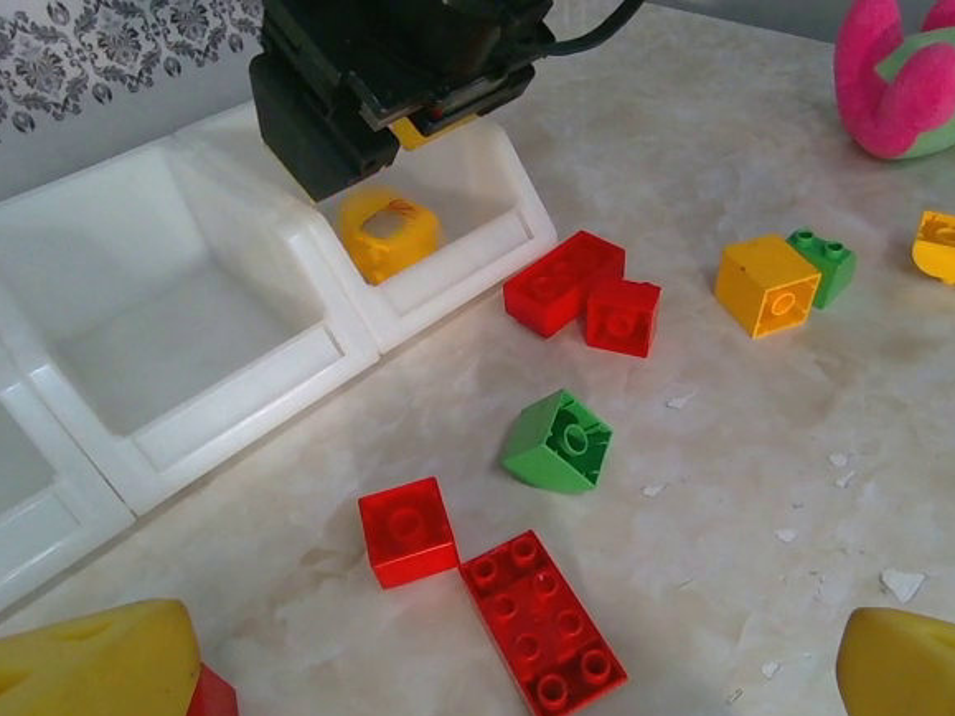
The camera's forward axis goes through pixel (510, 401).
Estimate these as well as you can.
Give me the position of the small red square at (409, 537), taking the gripper's closed fingertip point as the reference, in centimetres along the camera axes (x right, y down, z forward).
(-3.9, 1.7, 15.1)

